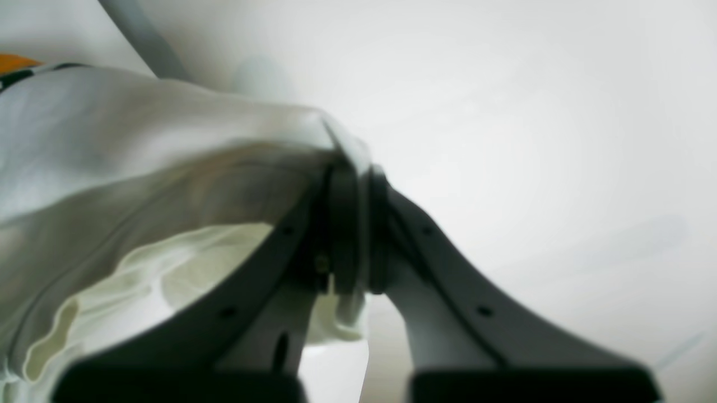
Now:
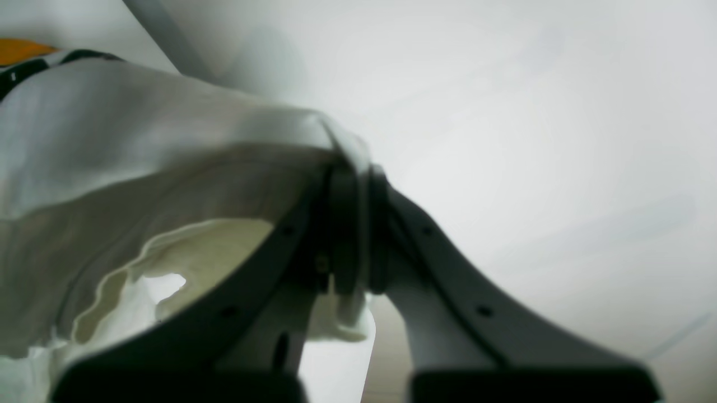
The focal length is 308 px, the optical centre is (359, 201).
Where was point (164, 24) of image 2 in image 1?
[155, 43]
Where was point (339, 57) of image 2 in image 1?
[328, 75]
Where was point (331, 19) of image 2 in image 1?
[319, 39]
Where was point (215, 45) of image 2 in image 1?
[206, 64]
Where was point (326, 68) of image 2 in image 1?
[315, 85]
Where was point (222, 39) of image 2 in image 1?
[213, 58]
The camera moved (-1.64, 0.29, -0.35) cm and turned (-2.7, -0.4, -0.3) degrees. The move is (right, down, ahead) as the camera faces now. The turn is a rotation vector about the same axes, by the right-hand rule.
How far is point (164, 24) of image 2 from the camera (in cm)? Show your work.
In image 1: (155, 43)
Lens distortion: small
Without the rotation = (155, 43) rotated by (2.7, 0.4, 0.3) degrees = (154, 24)
Parallax in x = 154 - 164 = -10 px
Pixels from centre = 154 - 359 = -205 px
Depth = (focal length * move right - pixels from centre * move ahead) / parallax = (308 * (-1.64) - (-205) * (-0.35)) / (-10) = (-505.12 - 71.75) / (-10) = -576.87 / (-10) = 57.7 cm
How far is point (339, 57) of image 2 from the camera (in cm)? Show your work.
In image 1: (328, 75)
Lens distortion: small
Without the rotation = (328, 75) rotated by (2.7, 0.4, 0.3) degrees = (330, 58)
Parallax in x = 330 - 339 = -9 px, too small to triangulate
Depth ~ 55.3 cm
